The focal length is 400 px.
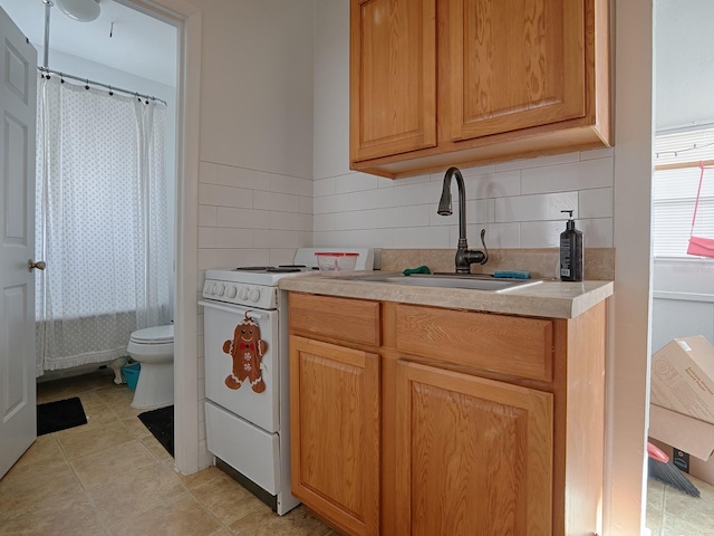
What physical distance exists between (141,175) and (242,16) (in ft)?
5.65

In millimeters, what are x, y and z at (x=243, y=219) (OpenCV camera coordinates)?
(-571, -245, 2016)

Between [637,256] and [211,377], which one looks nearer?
[637,256]

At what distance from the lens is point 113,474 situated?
1.81m

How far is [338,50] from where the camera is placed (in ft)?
7.34

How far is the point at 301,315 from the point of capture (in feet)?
4.68

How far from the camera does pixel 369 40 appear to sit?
1668 millimetres

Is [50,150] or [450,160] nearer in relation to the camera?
[450,160]

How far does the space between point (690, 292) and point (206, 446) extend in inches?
126

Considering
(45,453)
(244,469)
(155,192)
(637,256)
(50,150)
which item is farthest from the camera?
(155,192)

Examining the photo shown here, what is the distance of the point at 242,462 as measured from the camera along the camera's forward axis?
1.65 metres

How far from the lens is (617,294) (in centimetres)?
134

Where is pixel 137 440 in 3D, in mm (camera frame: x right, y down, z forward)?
(-1167, 917, 2129)

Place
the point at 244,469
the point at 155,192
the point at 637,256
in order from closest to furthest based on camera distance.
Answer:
1. the point at 637,256
2. the point at 244,469
3. the point at 155,192

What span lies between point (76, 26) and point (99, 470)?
270 cm

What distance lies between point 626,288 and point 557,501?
0.77 meters

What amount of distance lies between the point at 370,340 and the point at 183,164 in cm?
122

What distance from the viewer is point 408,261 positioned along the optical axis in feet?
6.18

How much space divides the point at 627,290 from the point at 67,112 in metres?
3.53

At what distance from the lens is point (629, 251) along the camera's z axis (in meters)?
1.32

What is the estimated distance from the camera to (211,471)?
184 centimetres

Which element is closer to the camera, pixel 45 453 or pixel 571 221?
pixel 571 221

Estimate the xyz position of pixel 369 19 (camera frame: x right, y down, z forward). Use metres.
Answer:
(0.05, -1.03, 1.67)
